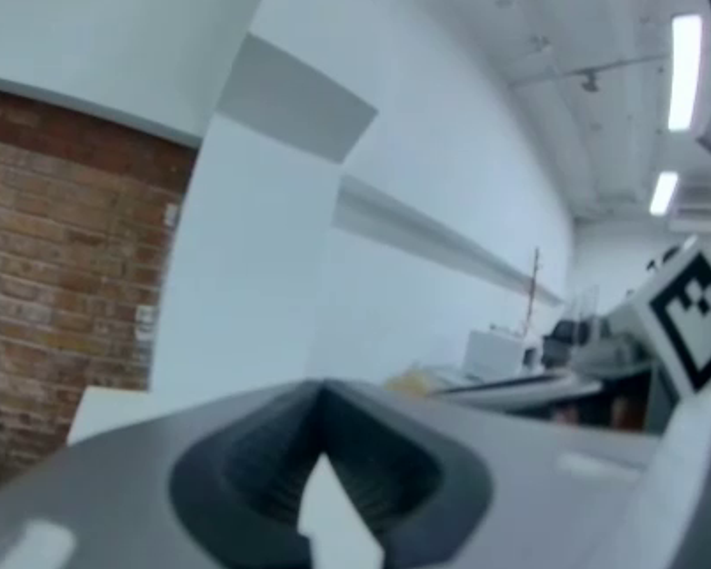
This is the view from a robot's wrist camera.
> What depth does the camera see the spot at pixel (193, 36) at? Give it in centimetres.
45.7 cm
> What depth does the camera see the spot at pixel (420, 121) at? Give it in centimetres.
106.4 cm
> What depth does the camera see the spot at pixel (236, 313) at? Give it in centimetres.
62.2 cm
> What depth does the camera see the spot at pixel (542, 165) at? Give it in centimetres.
249.3 cm
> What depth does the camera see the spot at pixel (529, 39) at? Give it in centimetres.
132.6 cm
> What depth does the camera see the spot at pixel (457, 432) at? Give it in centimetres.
7.2 cm
